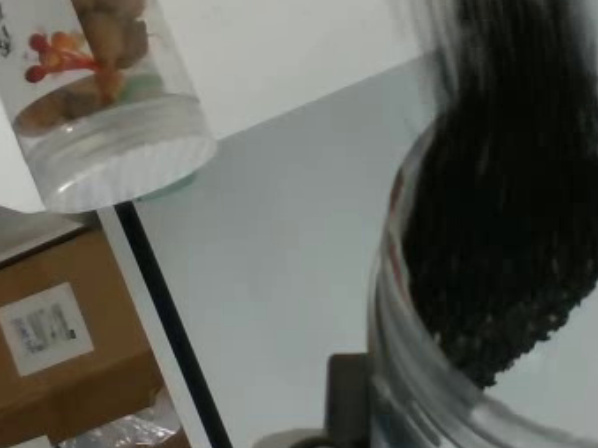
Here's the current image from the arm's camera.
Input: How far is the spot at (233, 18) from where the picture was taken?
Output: Roughly 624 millimetres.
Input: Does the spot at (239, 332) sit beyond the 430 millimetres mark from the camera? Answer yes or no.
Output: yes
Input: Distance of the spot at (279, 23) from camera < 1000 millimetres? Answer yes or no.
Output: yes
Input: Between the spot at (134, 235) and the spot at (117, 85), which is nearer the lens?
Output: Pretty sure it's the spot at (117, 85).
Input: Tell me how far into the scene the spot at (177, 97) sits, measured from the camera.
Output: 371 millimetres or so.
